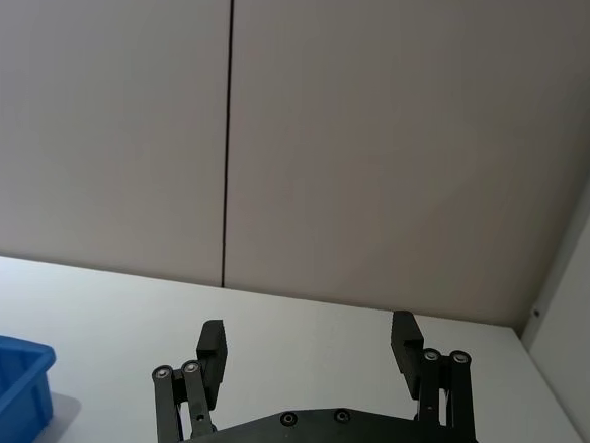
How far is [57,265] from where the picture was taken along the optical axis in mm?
583

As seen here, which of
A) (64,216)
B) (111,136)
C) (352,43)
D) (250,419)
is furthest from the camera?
(64,216)

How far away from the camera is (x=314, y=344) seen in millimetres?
492

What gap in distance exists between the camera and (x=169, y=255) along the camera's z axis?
1.900 ft

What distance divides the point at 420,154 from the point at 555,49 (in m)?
0.170

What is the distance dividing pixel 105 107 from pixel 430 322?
20.33 inches

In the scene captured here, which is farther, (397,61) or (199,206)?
(199,206)

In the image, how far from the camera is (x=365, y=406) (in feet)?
1.353

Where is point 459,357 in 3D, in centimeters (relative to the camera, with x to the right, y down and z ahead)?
(6.1, 5.1, 14.6)

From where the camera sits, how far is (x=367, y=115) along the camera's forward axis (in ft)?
1.538

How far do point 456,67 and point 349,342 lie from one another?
0.346 m

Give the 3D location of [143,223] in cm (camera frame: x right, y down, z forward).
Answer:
(-21.4, 0.2, 56.2)

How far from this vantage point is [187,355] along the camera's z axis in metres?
0.454

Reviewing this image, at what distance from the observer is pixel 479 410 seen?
16.44 inches

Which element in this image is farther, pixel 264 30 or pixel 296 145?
pixel 296 145

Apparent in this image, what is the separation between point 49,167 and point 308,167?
1.165ft

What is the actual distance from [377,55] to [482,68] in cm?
11.4

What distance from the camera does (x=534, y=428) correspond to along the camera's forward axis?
1.322 feet

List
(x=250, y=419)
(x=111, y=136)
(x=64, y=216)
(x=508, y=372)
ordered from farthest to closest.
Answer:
(x=64, y=216) > (x=111, y=136) > (x=508, y=372) > (x=250, y=419)

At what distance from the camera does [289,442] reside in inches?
4.09

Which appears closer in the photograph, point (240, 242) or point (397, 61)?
point (397, 61)

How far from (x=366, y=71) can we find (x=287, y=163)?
14.2 cm

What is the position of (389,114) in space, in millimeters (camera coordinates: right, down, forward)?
(110, -124, 465)
